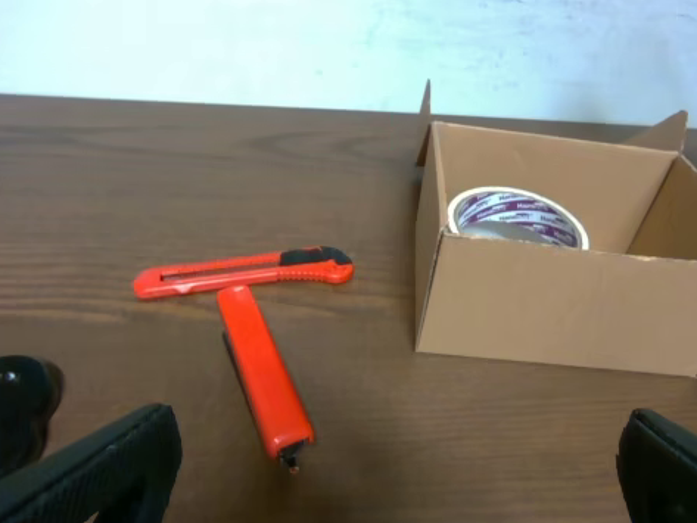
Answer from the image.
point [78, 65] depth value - 56.9 cm
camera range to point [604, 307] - 26.6 cm
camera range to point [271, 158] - 49.7 cm
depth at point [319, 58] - 57.1 cm
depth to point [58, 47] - 55.8 cm
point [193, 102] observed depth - 59.5 cm
